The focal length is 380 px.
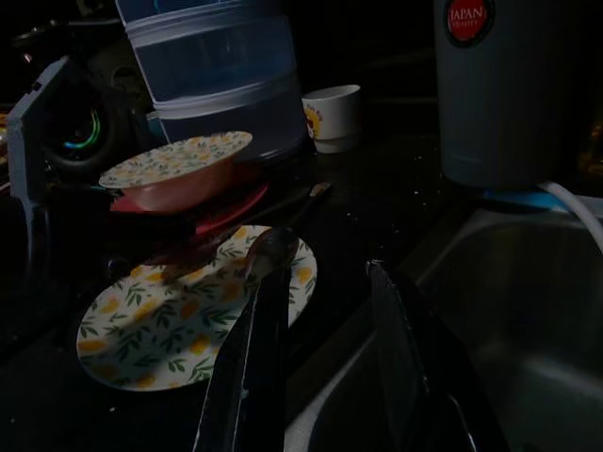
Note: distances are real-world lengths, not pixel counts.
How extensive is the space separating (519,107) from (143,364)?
14.28 inches

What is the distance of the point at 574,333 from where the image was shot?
35.2 centimetres

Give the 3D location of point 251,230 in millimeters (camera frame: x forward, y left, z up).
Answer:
(386, 48, -13)

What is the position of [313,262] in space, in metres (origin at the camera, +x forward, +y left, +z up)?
(0.317, -0.013, -0.037)

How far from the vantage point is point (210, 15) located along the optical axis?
0.474 metres

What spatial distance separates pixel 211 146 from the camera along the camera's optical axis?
1.691 ft

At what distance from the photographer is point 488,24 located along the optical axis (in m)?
0.299

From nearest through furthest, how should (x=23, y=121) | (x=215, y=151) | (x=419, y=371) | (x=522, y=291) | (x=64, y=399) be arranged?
1. (x=419, y=371)
2. (x=23, y=121)
3. (x=64, y=399)
4. (x=522, y=291)
5. (x=215, y=151)

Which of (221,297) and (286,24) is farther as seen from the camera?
(286,24)

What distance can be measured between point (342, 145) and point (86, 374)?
1.409 ft

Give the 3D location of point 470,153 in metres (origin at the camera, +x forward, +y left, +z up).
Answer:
(0.365, -0.167, 0.062)

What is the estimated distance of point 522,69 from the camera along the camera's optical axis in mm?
309

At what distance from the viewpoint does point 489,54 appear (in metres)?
0.310

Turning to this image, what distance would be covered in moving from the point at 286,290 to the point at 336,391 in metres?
0.195

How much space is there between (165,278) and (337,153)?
32.6 centimetres

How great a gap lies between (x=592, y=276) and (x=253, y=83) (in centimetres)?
44.0

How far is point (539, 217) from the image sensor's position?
0.354 m

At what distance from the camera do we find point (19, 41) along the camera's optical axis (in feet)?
2.325

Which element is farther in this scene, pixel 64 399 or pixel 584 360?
pixel 584 360

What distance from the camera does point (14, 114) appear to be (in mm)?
201

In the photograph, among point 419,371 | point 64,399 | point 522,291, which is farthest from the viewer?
point 522,291

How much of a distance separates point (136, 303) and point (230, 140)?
0.864 feet

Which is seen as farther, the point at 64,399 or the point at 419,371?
the point at 64,399
